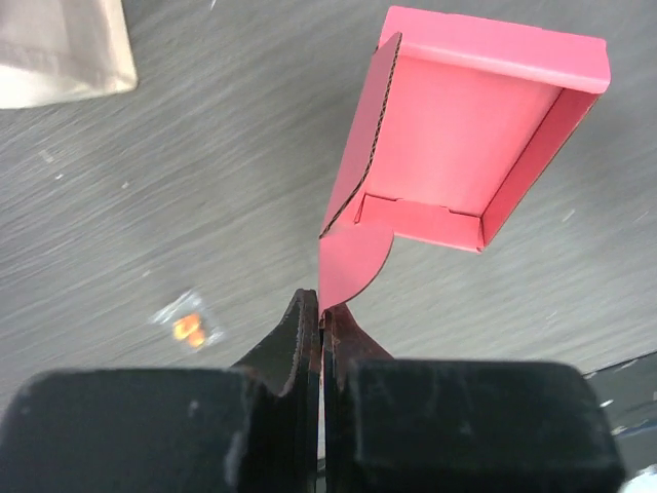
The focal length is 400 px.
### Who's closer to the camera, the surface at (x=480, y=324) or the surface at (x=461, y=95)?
The surface at (x=461, y=95)

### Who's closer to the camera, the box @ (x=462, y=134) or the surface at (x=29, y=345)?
The box @ (x=462, y=134)

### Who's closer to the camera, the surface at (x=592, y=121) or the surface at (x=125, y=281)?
The surface at (x=592, y=121)

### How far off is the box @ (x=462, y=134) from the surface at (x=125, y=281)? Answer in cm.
28.8 centimetres

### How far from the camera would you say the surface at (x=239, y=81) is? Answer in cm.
28.6 centimetres

